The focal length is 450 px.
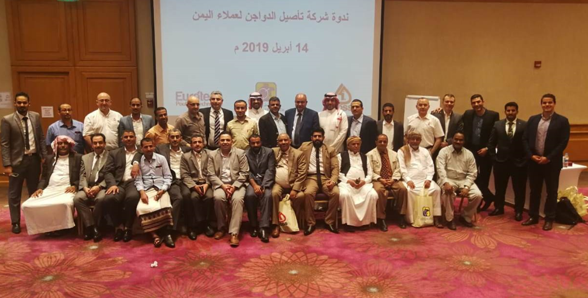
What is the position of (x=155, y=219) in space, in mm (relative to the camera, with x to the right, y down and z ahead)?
(-1332, 679, 4297)

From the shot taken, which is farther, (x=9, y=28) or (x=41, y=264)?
(x=9, y=28)

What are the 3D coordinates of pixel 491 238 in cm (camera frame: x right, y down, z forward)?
(201, 91, 454)

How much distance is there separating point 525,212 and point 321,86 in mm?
3192

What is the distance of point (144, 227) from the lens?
4273mm

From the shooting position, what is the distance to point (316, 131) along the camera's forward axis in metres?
4.91

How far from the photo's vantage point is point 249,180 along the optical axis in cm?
473

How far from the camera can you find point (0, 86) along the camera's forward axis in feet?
21.1

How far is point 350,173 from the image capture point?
4953 millimetres

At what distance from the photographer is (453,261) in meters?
3.95

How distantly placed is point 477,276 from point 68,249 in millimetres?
3670

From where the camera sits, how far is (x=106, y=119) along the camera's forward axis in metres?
5.07

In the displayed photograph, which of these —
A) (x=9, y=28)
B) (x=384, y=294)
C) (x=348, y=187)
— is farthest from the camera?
(x=9, y=28)

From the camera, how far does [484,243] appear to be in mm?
4414

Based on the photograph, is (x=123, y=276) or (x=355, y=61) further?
(x=355, y=61)

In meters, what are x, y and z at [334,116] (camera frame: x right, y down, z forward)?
(0.48, -0.39, 5.30)

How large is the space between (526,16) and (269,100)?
468 cm

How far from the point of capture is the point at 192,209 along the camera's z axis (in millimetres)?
4578

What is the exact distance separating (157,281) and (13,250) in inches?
65.3

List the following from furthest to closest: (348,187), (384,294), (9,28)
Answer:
1. (9,28)
2. (348,187)
3. (384,294)

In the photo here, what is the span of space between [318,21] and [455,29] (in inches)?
88.0

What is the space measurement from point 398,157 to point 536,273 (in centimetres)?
186
